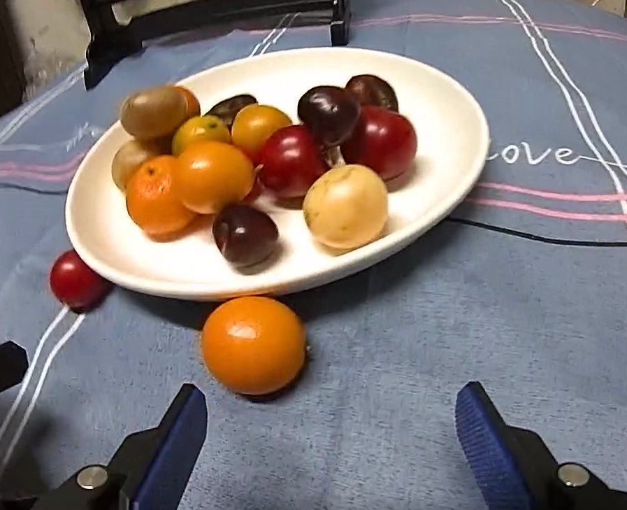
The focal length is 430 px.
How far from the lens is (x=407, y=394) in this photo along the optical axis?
5.95 inches

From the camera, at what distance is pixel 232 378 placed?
5.81 inches

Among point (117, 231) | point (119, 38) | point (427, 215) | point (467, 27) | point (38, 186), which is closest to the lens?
point (427, 215)

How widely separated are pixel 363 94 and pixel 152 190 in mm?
133

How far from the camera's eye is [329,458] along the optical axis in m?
0.14

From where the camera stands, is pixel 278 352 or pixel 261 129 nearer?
pixel 278 352

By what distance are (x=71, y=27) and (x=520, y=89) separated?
152.8 centimetres

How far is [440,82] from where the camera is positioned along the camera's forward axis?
0.26m

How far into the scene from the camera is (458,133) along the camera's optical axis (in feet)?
0.77

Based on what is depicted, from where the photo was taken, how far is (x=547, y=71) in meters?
0.31

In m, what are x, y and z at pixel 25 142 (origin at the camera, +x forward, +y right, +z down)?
(0.394, -0.325, -0.131)

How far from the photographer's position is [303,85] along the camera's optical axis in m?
0.32

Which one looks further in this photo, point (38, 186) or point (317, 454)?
point (38, 186)

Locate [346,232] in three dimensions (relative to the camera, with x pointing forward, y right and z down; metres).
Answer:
(0.183, 0.014, -0.010)

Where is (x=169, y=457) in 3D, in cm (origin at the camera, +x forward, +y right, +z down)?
(8.5, -3.3, 4.5)

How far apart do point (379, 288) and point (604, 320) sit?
10.4 centimetres

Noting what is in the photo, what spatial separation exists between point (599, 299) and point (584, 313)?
0.48 inches

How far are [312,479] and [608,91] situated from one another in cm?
36.2

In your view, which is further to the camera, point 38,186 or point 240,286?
point 38,186

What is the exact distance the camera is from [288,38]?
1.568 feet

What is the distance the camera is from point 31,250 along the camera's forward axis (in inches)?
10.02

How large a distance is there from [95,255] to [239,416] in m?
0.11

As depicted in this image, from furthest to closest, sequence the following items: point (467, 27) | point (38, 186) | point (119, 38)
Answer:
point (119, 38), point (467, 27), point (38, 186)
